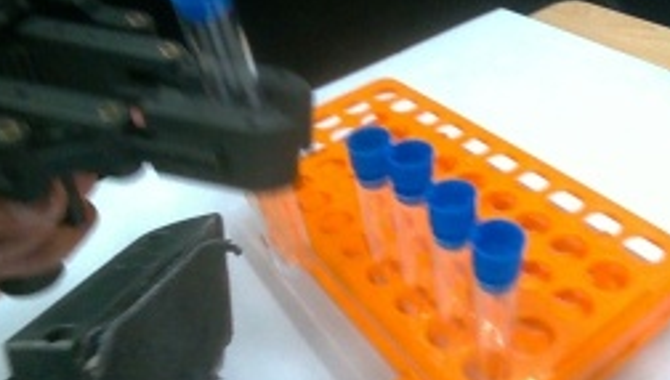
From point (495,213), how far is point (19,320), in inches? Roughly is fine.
Approx. 11 inches.
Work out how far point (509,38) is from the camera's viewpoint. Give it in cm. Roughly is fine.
Approx. 51 centimeters.
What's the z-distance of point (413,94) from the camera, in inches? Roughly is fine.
Approx. 15 inches.
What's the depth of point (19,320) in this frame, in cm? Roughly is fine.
Approx. 37 centimeters.
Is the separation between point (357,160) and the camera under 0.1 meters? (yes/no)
No.
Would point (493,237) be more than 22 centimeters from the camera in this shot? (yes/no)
No.
